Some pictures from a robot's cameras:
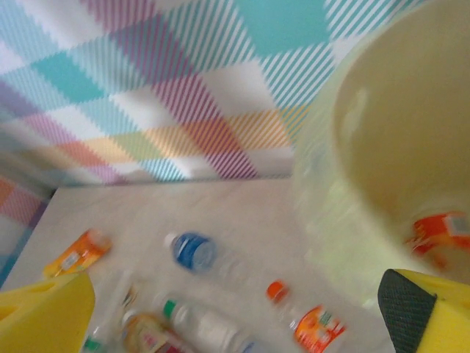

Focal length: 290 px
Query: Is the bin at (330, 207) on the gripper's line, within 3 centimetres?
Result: Nope.
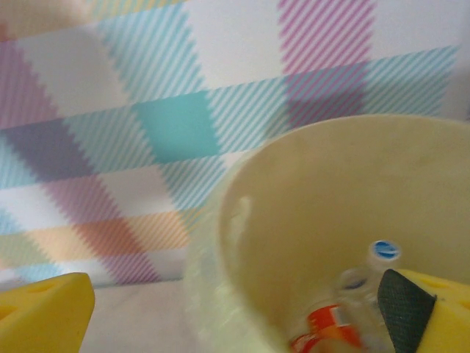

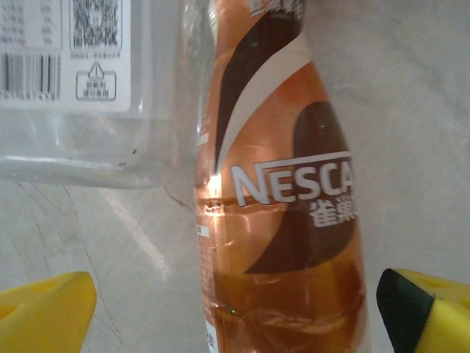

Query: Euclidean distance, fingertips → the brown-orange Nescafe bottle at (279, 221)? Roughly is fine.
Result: About 3 centimetres.
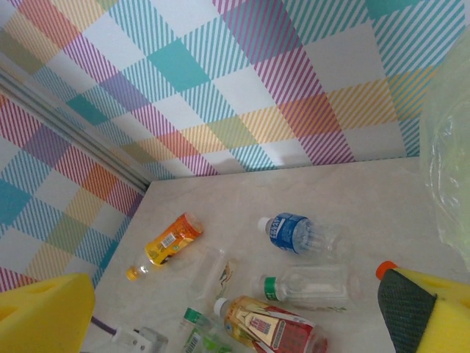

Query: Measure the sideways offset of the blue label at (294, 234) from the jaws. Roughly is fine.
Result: Right by 10 centimetres.
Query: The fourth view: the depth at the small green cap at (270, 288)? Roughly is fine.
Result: About 44 centimetres.
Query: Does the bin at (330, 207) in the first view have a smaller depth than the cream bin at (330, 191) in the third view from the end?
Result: Yep.
